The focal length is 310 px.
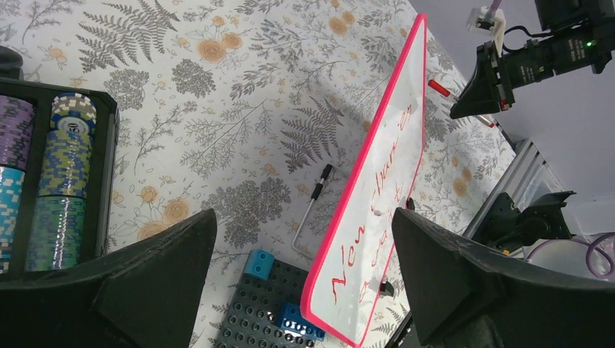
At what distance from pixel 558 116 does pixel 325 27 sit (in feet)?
1.934

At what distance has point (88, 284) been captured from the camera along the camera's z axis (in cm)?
6.3

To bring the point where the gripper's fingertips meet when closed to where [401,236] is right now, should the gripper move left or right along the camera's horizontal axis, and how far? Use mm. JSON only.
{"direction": "right", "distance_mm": 42}

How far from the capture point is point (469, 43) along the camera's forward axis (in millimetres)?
733

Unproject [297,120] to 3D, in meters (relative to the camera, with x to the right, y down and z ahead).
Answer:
(-0.018, -0.092, 0.509)

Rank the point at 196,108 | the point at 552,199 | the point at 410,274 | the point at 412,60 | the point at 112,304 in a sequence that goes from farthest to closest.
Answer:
1. the point at 552,199
2. the point at 196,108
3. the point at 412,60
4. the point at 410,274
5. the point at 112,304

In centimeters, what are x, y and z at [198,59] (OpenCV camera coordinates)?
(-16.5, -17.6, 46.3)

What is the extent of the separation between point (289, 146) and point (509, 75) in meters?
0.353

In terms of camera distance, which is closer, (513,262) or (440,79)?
(513,262)

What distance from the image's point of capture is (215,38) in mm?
483

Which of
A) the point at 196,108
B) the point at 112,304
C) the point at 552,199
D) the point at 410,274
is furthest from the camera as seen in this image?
the point at 552,199

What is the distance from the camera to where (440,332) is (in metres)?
0.095

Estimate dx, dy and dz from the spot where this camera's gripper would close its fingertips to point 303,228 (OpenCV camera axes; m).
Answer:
(-0.006, 0.057, 0.316)

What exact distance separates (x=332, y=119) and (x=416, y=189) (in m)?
0.206

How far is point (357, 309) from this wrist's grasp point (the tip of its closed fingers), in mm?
258

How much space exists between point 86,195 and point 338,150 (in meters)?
0.355

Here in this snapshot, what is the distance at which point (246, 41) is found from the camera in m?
0.506

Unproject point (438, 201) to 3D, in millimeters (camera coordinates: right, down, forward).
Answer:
(249, 47, 598)

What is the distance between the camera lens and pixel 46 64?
1.233 feet

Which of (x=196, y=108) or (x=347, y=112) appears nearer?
(x=196, y=108)

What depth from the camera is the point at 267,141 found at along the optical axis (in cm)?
47.7

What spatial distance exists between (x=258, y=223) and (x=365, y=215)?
18.3 cm

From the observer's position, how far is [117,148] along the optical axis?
386 mm

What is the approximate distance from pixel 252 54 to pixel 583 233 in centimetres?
60.0

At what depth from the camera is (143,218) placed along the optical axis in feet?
1.241

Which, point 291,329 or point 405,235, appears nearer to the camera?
point 405,235

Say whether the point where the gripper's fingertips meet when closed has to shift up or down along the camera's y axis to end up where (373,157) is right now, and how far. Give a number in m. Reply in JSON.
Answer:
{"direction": "up", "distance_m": 0.037}
